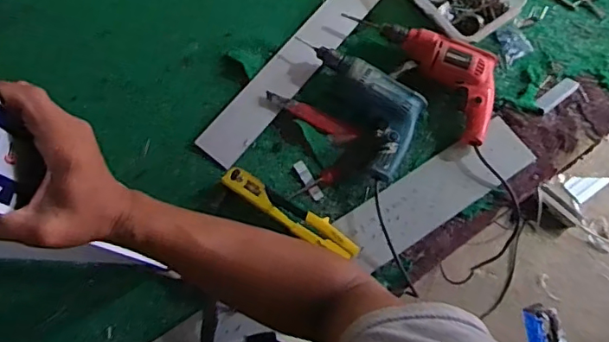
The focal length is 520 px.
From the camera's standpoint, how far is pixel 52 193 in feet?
1.22

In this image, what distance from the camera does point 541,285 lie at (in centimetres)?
147.9

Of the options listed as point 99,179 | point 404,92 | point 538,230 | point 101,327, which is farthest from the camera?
point 538,230

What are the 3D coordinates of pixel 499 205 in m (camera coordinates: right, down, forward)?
(0.324, 0.058, 0.868)

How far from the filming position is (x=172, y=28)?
0.95 m

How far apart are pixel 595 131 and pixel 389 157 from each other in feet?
1.27

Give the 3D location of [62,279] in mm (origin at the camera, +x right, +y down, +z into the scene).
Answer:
(-375, 168, 810)

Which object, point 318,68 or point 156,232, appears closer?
point 156,232

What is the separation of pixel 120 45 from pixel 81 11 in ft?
0.33

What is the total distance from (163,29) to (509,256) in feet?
3.65

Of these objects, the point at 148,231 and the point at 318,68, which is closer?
the point at 148,231

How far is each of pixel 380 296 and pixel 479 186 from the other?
494 millimetres

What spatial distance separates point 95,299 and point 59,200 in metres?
0.49

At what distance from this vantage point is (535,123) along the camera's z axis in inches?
36.43

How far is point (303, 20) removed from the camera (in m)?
0.97

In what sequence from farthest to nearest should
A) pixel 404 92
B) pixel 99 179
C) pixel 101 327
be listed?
pixel 404 92 → pixel 101 327 → pixel 99 179

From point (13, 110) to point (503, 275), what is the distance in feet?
4.56

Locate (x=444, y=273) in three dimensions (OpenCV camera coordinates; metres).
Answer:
(0.383, 0.281, 1.432)

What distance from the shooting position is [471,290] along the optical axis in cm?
144.5

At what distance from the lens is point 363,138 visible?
2.877 ft

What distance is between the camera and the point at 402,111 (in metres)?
0.88

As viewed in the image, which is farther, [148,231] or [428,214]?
[428,214]

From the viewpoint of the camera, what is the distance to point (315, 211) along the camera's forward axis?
0.86 m
